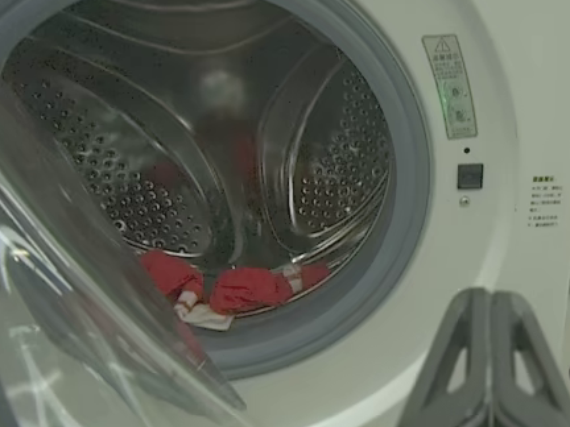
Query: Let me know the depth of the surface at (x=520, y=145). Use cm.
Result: Roughly 43.4 centimeters
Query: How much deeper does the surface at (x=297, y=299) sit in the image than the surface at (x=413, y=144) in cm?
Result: Roughly 10.2 centimeters
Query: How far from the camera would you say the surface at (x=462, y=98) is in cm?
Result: Roughly 43.6 centimeters
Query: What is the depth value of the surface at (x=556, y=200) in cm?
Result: Roughly 45.4 centimeters
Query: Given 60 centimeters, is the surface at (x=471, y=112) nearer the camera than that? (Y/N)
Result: Y
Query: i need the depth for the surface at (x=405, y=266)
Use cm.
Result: Roughly 49.2 centimeters
